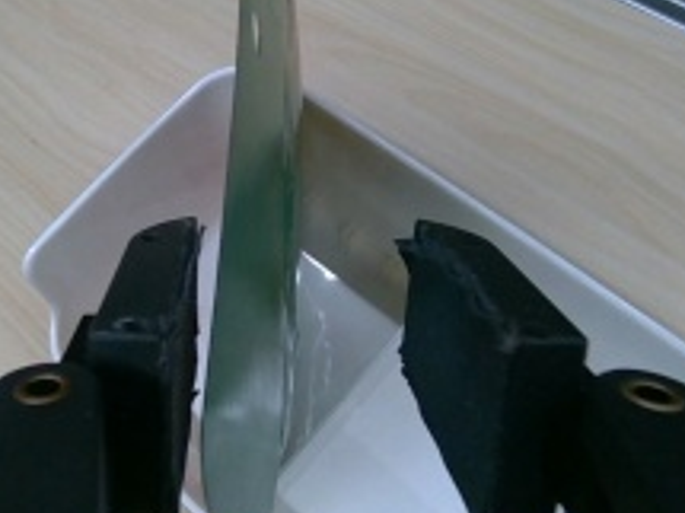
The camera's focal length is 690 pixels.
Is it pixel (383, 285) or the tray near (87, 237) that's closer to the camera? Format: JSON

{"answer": "tray near (87, 237)"}

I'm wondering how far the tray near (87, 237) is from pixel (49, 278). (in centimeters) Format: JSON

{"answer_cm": 2.2}

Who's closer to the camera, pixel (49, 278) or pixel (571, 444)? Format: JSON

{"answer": "pixel (571, 444)"}

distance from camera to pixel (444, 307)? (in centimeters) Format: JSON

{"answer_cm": 9.1}

